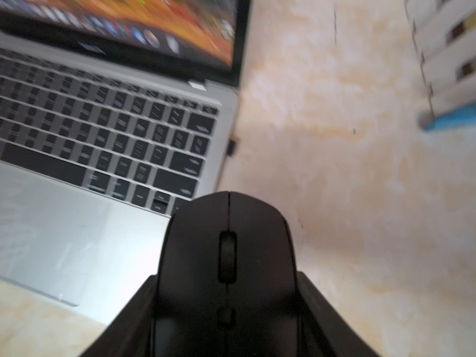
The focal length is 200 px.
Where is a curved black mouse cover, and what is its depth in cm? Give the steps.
Location: (224, 304)
Edges: (158, 274), (295, 274)
Size in pixels = 295 - 158 = 137 px
Real size: about 5.1 cm
Distance = focal length * real size / size in pixels = 200 * 5.1 / 137 = 7.4 cm
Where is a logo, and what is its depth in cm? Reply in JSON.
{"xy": [87, 46], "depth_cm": 19.5}
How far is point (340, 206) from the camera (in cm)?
17.8
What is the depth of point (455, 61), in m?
0.162
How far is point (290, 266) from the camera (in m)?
0.077
